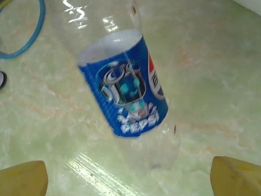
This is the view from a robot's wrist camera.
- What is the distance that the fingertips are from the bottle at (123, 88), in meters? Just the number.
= 0.079
